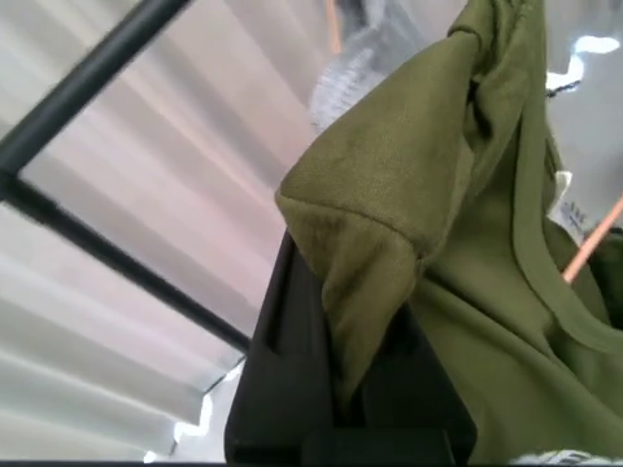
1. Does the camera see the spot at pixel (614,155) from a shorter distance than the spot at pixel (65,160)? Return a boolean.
false
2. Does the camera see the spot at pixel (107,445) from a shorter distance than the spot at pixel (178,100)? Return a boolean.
false
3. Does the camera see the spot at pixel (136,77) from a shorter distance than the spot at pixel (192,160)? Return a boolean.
true
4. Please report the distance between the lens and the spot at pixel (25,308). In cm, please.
110.1
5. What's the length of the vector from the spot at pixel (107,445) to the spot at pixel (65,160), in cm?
98.8
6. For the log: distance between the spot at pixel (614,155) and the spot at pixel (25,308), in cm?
174.6
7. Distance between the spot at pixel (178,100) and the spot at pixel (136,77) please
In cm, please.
11.1
